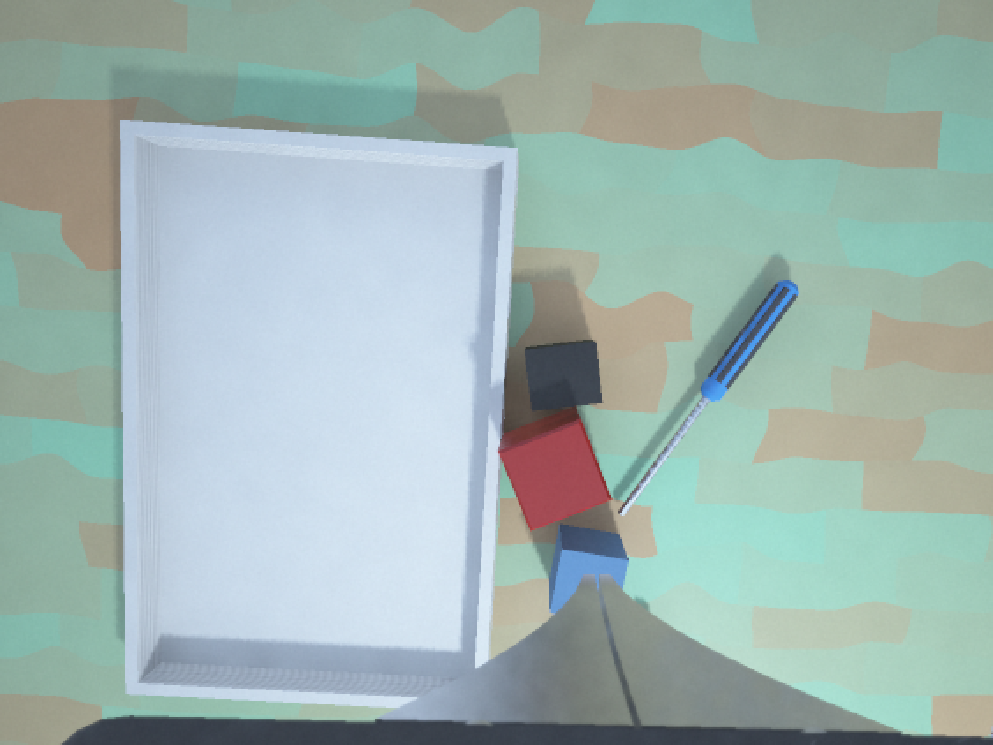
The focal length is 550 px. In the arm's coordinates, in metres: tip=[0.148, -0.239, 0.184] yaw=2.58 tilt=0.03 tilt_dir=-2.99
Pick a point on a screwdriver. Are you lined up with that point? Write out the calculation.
Screwdriver: at (728, 370)
Spot straight below the gripper: (566, 439)
Gap right in the image ≈ 0.086 m
Gap up in the image ≈ 0.032 m
Image right, in the arm's axes = (cos(yaw), sin(yaw)) = (cos(2.58), sin(2.58)) = (-0.846, 0.533)
Image up, in the arm's axes = (-sin(yaw), cos(yaw)) = (-0.533, -0.846)
Move = gap right · image right + gap up · image up = 0.086 · (-0.846, 0.533) + 0.032 · (-0.533, -0.846) = (-0.090, 0.019) m
New position = tip + move = (0.148, -0.239) + (-0.090, 0.019) = (0.058, -0.220) m
Length of the move = √((-0.090)² + 0.019²) = 0.092 m
Lined up (within 0.02 m)? 0.092 ≥ 0.02, so no
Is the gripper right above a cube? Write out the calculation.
Cube: at (553, 469)
Spot straight below the gripper: (566, 439)
Gap right in the image ≈ -0.006 m
Gap up in the image ≈ -0.015 m
Image right, in the arm's axes = (cos(yaw), sin(yaw)) = (cos(2.58), sin(2.58)) = (-0.846, 0.533)
Image up, in the arm's axes = (-sin(yaw), cos(yaw)) = (-0.533, -0.846)
Move = gap right · image right + gap up · image up = -0.006 · (-0.846, 0.533) + (-0.015) · (-0.533, -0.846) = (0.013, 0.009) m
New position = tip + move = (0.148, -0.239) + (0.013, 0.009) = (0.161, -0.230) m
Length of the move = √(0.013² + 0.009²) = 0.016 m
Lined up (within 0.02 m)? 0.016 < 0.02, so yes
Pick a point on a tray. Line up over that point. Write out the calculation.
Tray: at (310, 411)
Spot straight below the gripper: (566, 439)
Gap right in the image ≈ -0.139 m
Gap up in the image ≈ 0.005 m
Image right, in the arm's axes = (cos(yaw), sin(yaw)) = (cos(2.58), sin(2.58)) = (-0.846, 0.533)
Image up, in the arm's axes = (-sin(yaw), cos(yaw)) = (-0.533, -0.846)
Move = gap right · image right + gap up · image up = -0.139 · (-0.846, 0.533) + 0.005 · (-0.533, -0.846) = (0.115, -0.078) m
New position = tip + move = (0.148, -0.239) + (0.115, -0.078) = (0.263, -0.317) m
Length of the move = √(0.115² + (-0.078)²) = 0.139 m
Lined up before moving (within 0.02 m)? 0.139 ≥ 0.02, so no
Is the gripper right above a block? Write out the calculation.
Block: at (564, 374)
Spot straight below the gripper: (566, 439)
Gap right in the image ≈ -0.001 m
Gap up in the image ≈ 0.030 m
Image right, in the arm's axes = (cos(yaw), sin(yaw)) = (cos(2.58), sin(2.58)) = (-0.846, 0.533)
Image up, in the arm's axes = (-sin(yaw), cos(yaw)) = (-0.533, -0.846)
Move = gap right · image right + gap up · image up = -0.001 · (-0.846, 0.533) + 0.030 · (-0.533, -0.846) = (-0.015, -0.026) m
New position = tip + move = (0.148, -0.239) + (-0.015, -0.026) = (0.133, -0.265) m
Length of the move = √((-0.015)² + (-0.026)²) = 0.030 m
Lined up (within 0.02 m)? 0.030 ≥ 0.02, so no
